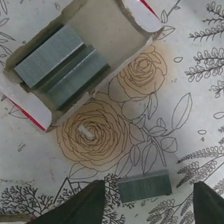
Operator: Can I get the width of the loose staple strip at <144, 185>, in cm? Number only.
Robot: 1.3
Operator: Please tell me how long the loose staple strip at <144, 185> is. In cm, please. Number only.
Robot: 2.9
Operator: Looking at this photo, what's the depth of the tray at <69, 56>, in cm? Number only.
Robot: 13.9
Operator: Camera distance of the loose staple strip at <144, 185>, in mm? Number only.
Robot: 153
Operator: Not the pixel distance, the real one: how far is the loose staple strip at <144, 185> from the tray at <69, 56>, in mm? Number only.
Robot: 76
